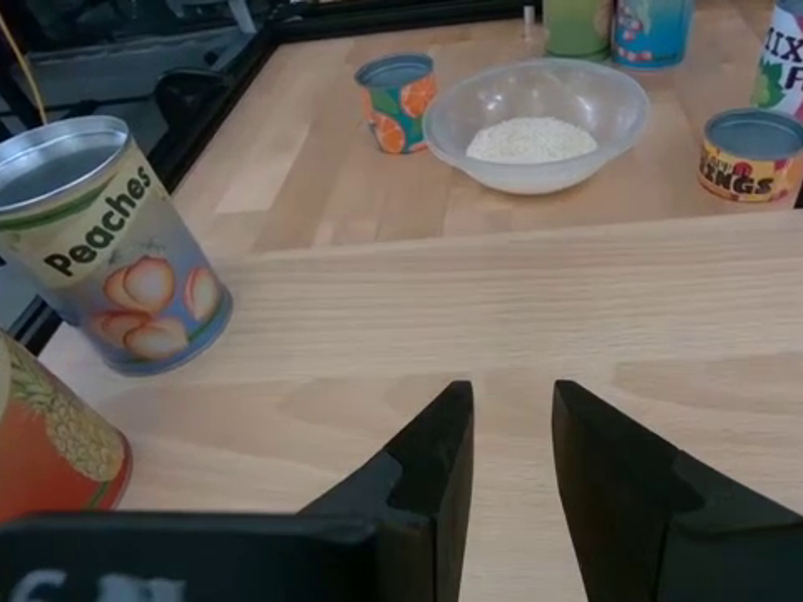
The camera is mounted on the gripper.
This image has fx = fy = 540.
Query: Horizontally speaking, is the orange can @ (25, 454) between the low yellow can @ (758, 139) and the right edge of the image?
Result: no
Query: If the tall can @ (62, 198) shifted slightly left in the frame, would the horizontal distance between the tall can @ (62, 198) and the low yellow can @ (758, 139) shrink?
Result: no
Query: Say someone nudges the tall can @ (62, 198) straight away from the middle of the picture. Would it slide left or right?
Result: left
